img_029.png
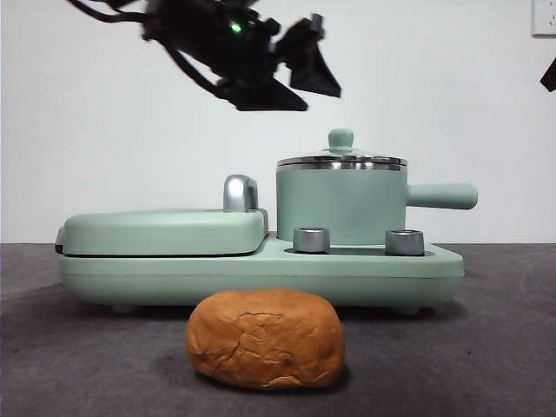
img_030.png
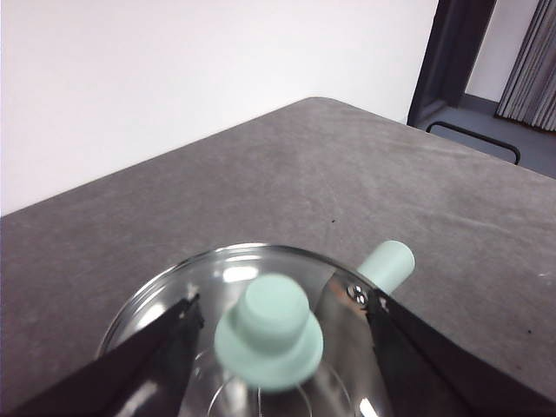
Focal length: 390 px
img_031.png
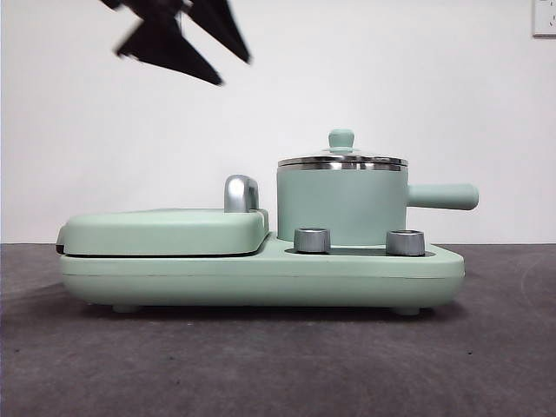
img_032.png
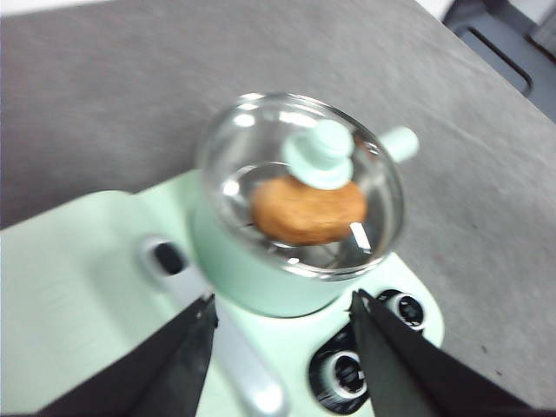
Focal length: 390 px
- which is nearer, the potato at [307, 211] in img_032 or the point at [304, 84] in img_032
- The potato at [307, 211] in img_032
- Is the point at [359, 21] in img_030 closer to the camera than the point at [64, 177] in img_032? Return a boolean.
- False
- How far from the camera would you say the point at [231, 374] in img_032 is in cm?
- Approximately 22.2 centimetres
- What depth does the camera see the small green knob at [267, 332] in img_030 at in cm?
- Approximately 16.2 centimetres
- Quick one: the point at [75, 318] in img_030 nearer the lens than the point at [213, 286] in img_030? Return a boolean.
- False
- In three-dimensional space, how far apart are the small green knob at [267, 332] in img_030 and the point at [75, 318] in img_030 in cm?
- Approximately 28.4 centimetres
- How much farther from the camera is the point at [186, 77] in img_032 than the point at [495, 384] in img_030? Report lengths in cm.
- 43.8 centimetres
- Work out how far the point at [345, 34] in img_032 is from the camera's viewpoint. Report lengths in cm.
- Approximately 68.2 centimetres
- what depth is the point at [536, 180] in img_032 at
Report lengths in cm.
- Approximately 63.4 centimetres
